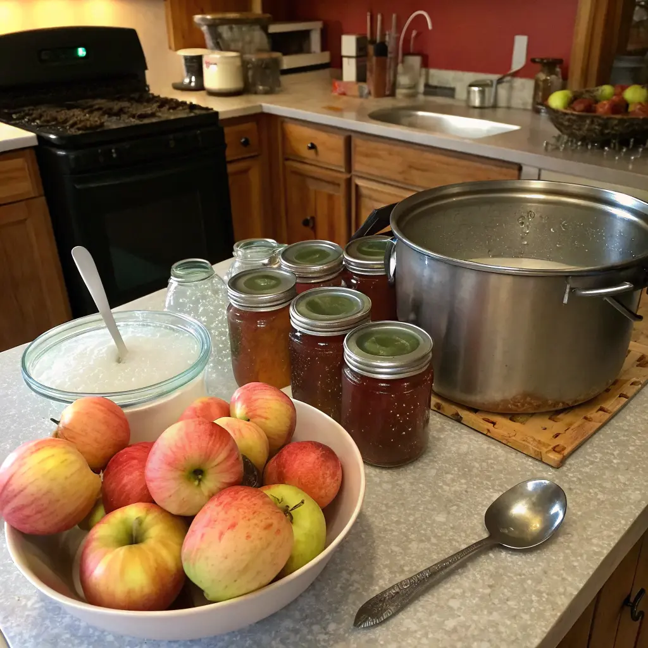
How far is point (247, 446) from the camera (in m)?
0.607
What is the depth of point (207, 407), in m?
0.644
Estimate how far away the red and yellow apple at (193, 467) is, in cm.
51.8
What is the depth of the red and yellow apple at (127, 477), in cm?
55.6
